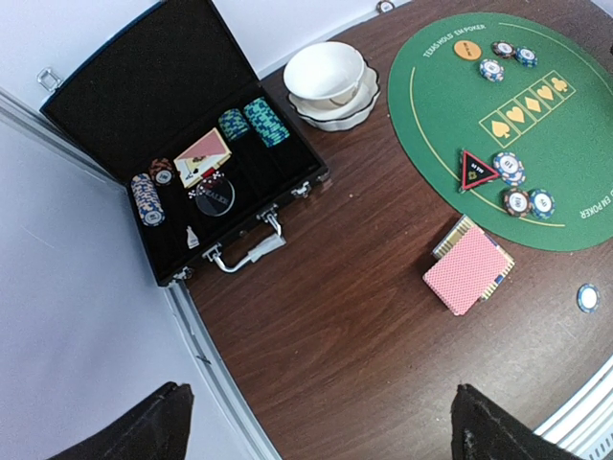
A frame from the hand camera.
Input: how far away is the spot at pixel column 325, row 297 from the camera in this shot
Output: 412 millimeters
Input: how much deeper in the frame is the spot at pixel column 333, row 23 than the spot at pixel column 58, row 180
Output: 168 millimeters
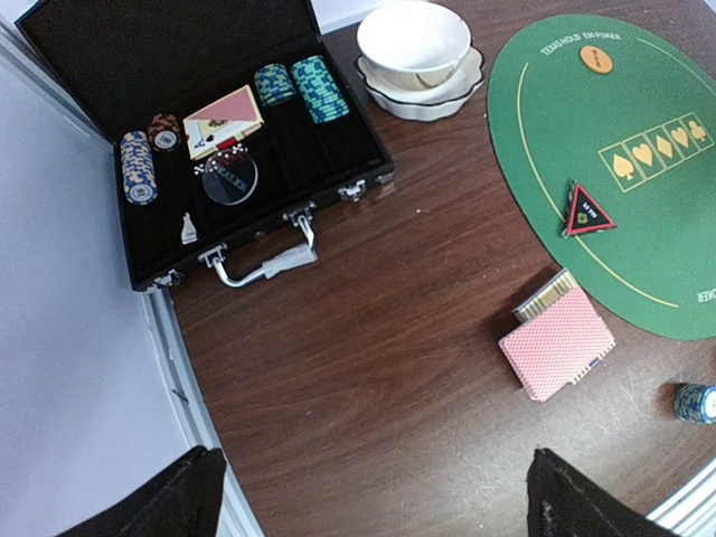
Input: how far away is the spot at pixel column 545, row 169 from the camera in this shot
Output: 363 millimeters
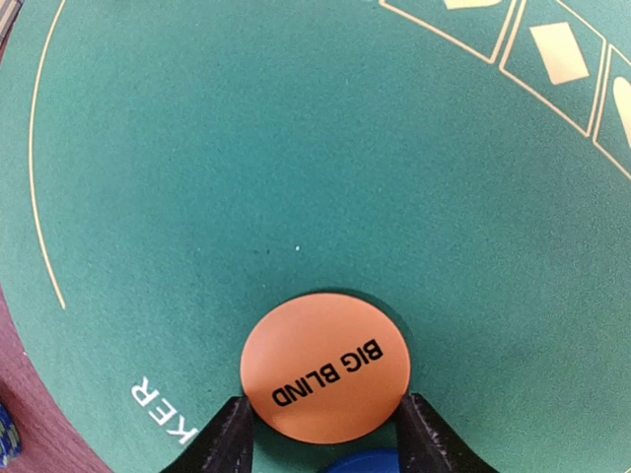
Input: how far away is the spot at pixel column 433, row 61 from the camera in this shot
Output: 91 millimeters
